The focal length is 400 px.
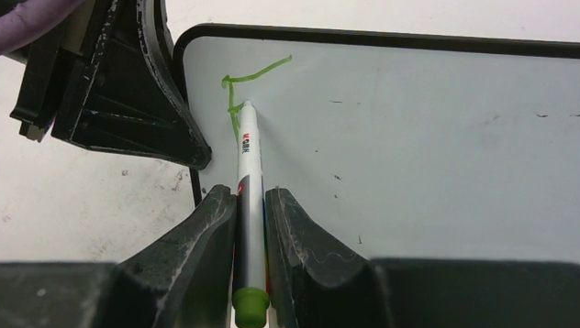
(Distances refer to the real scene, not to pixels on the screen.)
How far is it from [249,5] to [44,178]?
1.094 ft

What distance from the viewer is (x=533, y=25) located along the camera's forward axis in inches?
18.38

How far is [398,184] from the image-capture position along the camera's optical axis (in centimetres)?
21.7

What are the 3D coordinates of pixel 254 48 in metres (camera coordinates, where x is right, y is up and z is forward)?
(-0.017, 0.055, 0.184)

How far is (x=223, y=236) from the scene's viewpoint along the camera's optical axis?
3.75 inches

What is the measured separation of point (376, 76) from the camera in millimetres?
183

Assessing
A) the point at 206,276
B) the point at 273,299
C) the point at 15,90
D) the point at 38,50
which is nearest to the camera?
the point at 206,276

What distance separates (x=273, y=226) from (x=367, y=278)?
2.79 inches

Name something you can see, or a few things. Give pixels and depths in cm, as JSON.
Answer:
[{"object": "board", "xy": [442, 136], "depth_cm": 19.6}, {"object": "white marker", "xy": [247, 156], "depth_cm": 16.6}]

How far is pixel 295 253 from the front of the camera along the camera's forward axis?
3.28 inches

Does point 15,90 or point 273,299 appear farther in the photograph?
point 15,90

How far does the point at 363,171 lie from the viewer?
216 mm

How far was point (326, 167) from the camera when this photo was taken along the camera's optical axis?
218 mm

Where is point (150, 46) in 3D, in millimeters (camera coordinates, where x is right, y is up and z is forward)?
(-63, 54, 174)

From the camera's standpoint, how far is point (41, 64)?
0.16 meters

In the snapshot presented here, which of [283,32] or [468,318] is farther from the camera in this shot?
[283,32]

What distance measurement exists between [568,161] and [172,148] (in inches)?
7.67

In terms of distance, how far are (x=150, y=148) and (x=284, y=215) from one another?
12.8cm
